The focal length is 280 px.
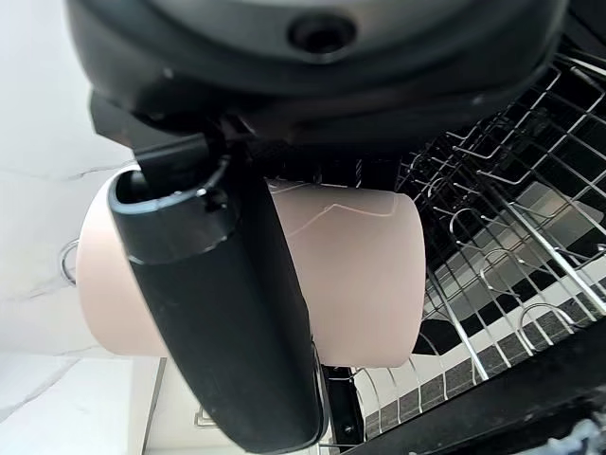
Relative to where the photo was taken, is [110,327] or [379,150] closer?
[379,150]

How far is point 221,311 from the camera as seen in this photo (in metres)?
0.062

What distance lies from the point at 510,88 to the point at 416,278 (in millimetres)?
62

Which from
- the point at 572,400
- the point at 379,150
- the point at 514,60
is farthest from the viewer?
the point at 572,400

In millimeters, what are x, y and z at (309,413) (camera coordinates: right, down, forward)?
(2, 51, 82)

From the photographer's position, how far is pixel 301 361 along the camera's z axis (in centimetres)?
7.8

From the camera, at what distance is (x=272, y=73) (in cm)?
4.6

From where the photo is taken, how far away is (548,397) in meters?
0.155

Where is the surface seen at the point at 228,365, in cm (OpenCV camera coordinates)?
(-1.8, 3.1, 6.8)

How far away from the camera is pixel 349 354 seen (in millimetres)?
100

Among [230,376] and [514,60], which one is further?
[230,376]

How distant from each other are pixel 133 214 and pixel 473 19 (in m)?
0.064

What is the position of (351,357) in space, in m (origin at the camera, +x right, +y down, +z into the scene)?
(0.017, 0.043, 0.100)

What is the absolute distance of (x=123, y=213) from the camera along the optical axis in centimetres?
5.3

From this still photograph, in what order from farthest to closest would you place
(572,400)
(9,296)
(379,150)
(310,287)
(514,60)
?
(9,296) > (572,400) > (310,287) > (379,150) > (514,60)

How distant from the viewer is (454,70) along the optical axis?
0.045 m

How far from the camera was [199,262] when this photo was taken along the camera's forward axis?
0.188ft

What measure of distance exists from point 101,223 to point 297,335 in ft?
0.252

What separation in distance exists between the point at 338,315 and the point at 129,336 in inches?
3.00

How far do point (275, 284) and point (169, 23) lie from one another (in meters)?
0.053

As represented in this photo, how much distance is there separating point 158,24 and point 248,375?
72 mm

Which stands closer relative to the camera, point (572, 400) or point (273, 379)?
point (273, 379)

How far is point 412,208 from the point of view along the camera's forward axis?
0.097 m
